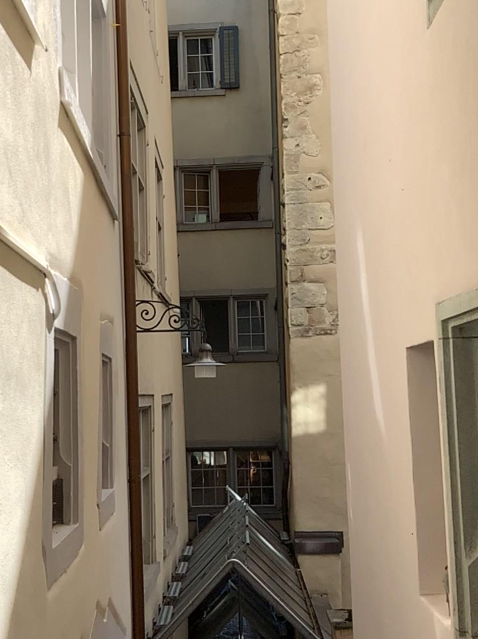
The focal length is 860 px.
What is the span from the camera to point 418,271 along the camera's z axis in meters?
3.91

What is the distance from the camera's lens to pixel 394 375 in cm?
471

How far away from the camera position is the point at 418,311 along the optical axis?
155 inches

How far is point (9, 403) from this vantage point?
117 inches

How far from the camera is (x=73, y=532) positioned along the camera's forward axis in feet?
13.8

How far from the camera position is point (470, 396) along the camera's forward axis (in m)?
3.21

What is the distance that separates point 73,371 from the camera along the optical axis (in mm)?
4519

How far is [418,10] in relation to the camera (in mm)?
3701

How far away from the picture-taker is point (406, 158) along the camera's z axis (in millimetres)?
4066
